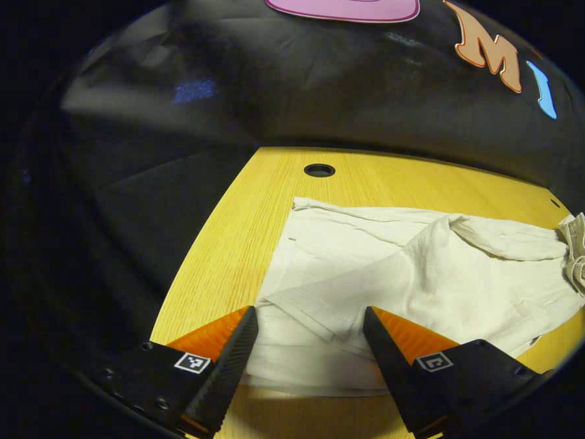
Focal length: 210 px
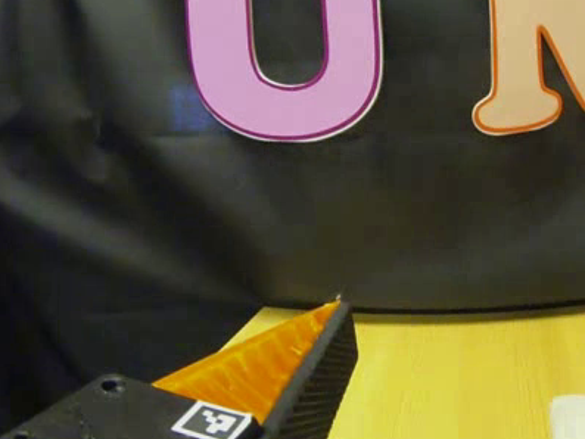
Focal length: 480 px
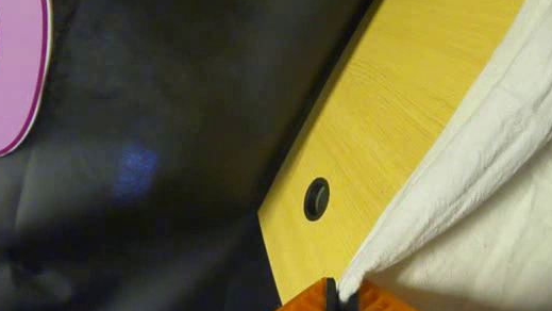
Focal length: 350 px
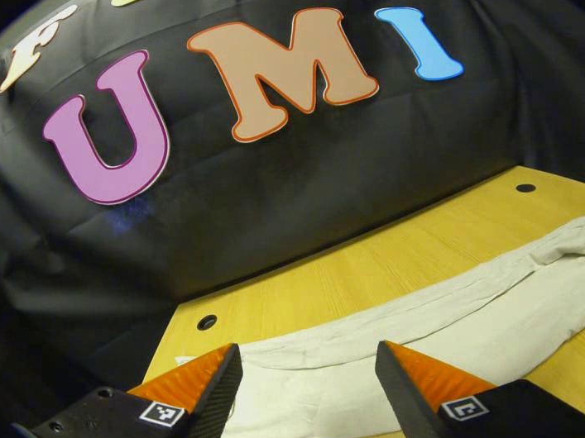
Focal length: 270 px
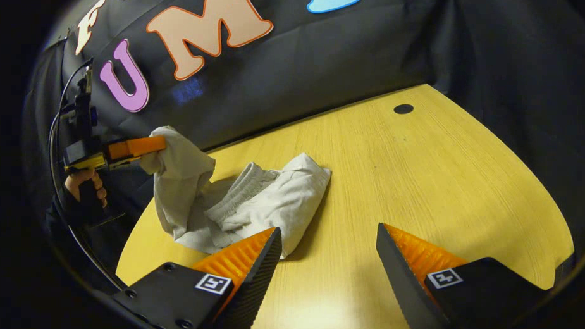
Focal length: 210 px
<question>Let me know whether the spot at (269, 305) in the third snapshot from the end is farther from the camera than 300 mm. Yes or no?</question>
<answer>Yes.</answer>
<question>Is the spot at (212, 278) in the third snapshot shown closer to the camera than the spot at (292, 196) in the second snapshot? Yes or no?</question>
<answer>Yes.</answer>
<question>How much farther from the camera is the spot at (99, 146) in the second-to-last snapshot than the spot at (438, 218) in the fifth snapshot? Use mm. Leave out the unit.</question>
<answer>179</answer>
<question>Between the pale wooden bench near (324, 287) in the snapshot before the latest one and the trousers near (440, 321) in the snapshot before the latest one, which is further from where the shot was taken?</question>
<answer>pale wooden bench</answer>
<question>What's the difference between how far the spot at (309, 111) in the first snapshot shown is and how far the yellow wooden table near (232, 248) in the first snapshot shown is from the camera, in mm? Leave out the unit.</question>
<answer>139</answer>
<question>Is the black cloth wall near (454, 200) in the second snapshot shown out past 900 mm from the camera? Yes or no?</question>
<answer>No.</answer>
